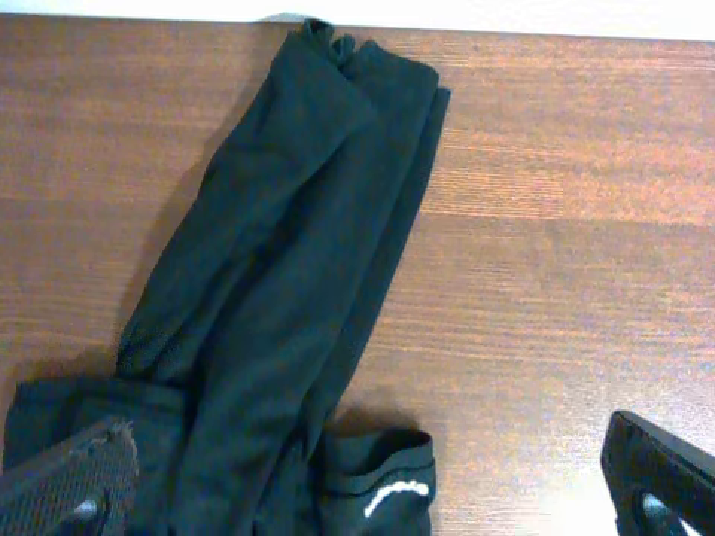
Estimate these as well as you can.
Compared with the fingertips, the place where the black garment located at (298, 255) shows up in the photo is higher.
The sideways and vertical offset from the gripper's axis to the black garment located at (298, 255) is 5.1 cm to the left and 6.6 cm down.
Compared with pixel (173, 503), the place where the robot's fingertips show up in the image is higher.
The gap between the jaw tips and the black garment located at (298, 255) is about 24.7 cm.
